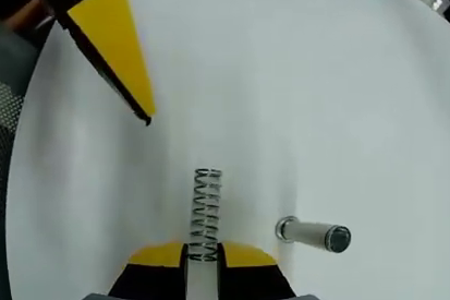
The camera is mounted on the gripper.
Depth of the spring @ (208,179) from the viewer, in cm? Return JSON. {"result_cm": 14}
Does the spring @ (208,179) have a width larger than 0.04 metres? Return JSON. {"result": false}
